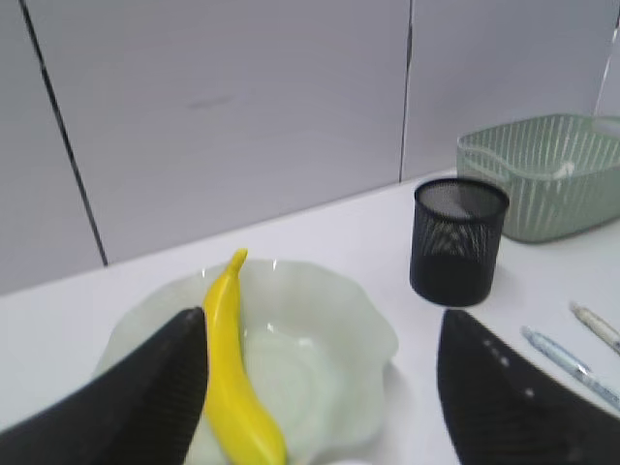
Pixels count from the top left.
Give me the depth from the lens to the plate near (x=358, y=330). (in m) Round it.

0.37 metres

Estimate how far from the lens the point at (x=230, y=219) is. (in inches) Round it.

22 inches

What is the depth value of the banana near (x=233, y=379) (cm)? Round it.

34 centimetres

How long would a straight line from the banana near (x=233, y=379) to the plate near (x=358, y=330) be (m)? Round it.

0.10 metres

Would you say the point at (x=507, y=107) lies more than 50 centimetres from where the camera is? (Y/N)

Y

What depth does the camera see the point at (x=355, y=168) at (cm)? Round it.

62 centimetres

